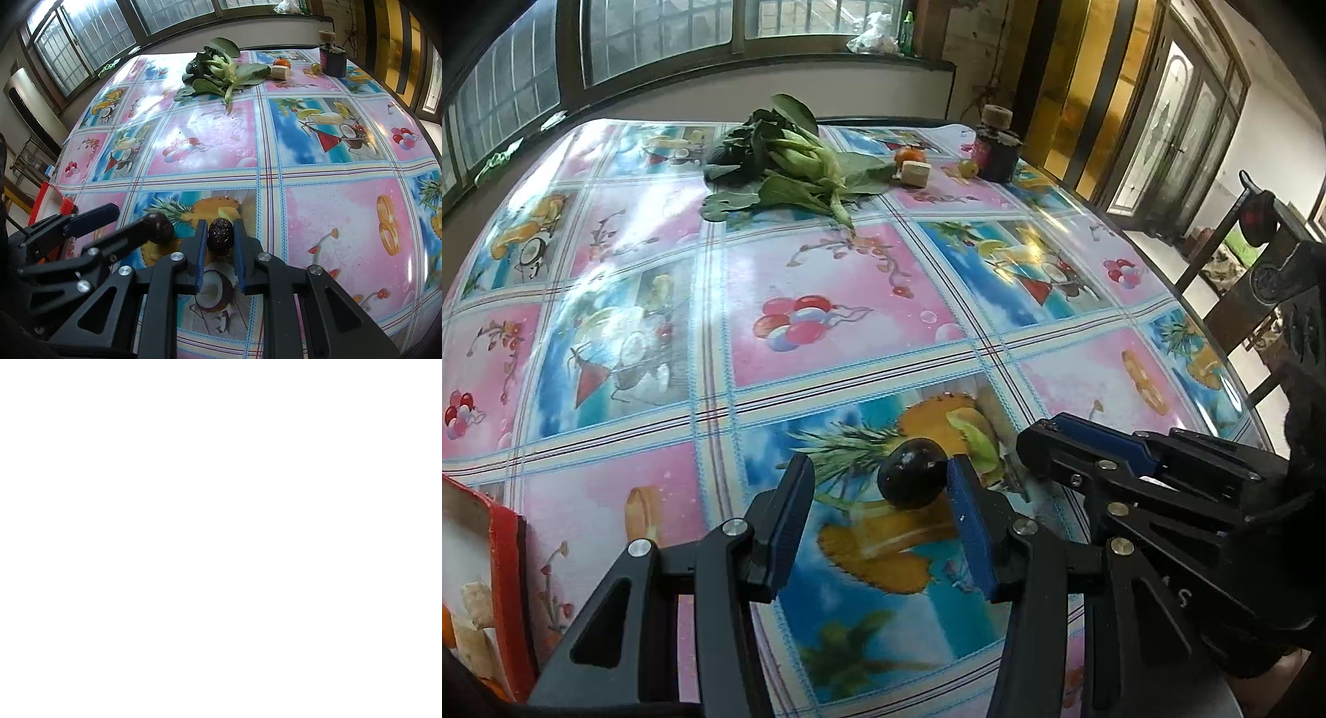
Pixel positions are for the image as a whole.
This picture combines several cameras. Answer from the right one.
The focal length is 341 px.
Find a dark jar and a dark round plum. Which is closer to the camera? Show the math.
Dark jar: pixel (998, 152), depth ≈ 30.9 cm
Dark round plum: pixel (910, 477), depth ≈ 12.0 cm
Compare the depths: 12.0 < 30.9
Closer to the camera: dark round plum
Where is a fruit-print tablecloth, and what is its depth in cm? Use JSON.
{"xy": [829, 286], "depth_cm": 20.0}
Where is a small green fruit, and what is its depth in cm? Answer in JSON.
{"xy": [968, 167], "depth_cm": 32.4}
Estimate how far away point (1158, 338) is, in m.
0.21
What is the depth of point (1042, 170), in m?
0.38
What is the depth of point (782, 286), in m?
0.20
